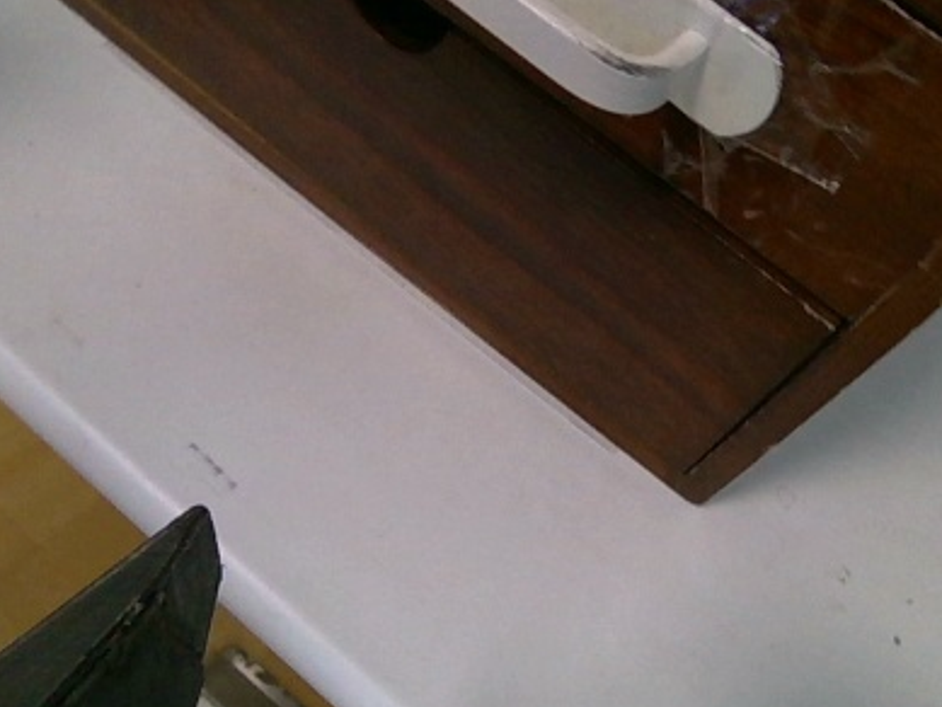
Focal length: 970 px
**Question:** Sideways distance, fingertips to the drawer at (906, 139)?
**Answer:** The left/right displacement of the drawer at (906, 139) relative to the tool tip is 0.082 metres to the right.

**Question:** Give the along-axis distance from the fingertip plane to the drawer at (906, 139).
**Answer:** In the pointing direction, the distance still to close between the jaws and the drawer at (906, 139) is 0.140 metres.

